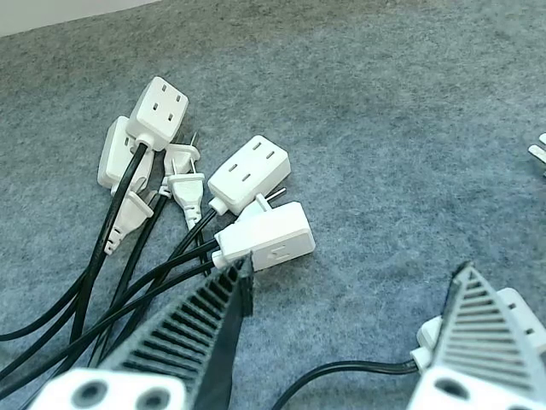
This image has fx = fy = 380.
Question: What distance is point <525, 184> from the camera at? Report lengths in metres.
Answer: 0.251 metres.

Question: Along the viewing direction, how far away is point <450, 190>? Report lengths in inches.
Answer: 10.1 inches.

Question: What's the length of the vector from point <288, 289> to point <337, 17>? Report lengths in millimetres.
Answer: 294 millimetres.

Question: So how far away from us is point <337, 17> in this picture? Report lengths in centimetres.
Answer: 39.2 centimetres.

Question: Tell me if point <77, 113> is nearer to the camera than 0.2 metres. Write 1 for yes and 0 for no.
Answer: 0

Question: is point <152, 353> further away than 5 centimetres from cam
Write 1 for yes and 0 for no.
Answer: 1

